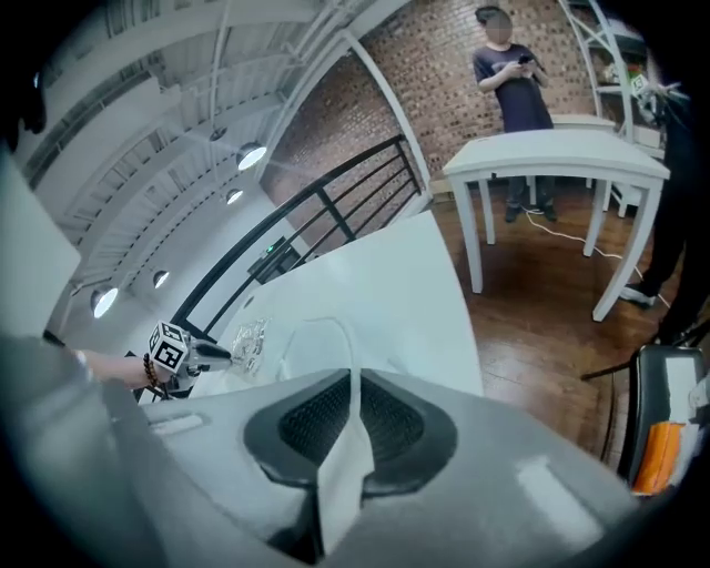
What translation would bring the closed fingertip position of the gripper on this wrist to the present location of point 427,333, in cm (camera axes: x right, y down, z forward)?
(8.4, -0.1, 6.4)

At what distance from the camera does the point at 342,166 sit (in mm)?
1355

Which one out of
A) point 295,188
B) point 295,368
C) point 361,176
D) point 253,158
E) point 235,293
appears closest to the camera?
point 295,368

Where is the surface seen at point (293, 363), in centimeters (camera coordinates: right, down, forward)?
(-10.2, 12.6, 24.6)

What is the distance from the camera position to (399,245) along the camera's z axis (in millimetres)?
316

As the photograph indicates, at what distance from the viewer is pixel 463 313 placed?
0.528 feet

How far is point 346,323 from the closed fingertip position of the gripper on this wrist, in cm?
14.4

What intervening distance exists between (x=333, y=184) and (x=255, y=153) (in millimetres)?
1711

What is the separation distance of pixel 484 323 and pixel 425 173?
206.9 cm

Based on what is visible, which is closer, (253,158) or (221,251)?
(253,158)

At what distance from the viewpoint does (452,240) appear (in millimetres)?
1372

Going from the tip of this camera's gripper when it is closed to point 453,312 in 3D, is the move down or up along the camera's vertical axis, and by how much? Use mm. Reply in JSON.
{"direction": "up", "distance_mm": 23}

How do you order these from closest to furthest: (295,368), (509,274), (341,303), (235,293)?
(295,368)
(341,303)
(509,274)
(235,293)

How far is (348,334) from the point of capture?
9.12 inches

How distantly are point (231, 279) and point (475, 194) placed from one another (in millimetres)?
6534

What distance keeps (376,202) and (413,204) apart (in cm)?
112.4

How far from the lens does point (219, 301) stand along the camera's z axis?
4.511 metres

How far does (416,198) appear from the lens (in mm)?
2178

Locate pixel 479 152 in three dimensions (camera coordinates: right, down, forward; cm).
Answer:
(50.1, -54.0, 48.2)

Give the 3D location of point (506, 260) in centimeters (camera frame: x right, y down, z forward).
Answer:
(103.6, -17.2, 92.7)

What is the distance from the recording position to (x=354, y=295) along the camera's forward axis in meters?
0.286

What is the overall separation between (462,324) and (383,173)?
2.969 m

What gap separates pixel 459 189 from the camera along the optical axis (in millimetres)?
555

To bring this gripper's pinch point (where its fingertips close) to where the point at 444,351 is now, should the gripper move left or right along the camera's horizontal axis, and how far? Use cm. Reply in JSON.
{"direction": "right", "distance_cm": 9.2}

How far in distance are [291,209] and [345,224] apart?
20.04 inches

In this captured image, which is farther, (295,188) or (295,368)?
(295,188)

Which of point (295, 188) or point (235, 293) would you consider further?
point (295, 188)
